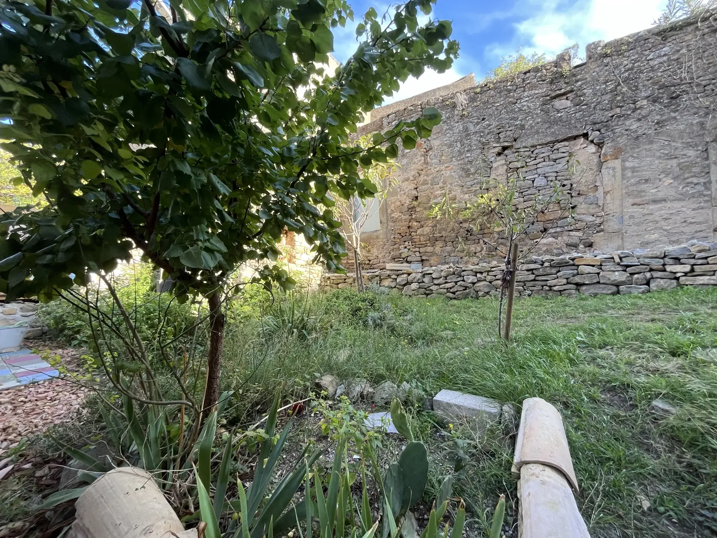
From where this photo was taken, how far away is the tree trunk near 213,356?
Approx. 2.0 metres

How far does the camera sit from the wooden stake?
Approx. 3.6 metres

delta depth the grey stone block near 466,407 vs the point at 16,271?
Approx. 1.3 metres

What is the Euclidean distance between the grey stone block near 466,407 and the wooden stake near 510,292?
Approx. 1.6 metres

Using depth, how far is the point at 409,25 from the tree trunk near 213,356?
Approx. 1.8 metres

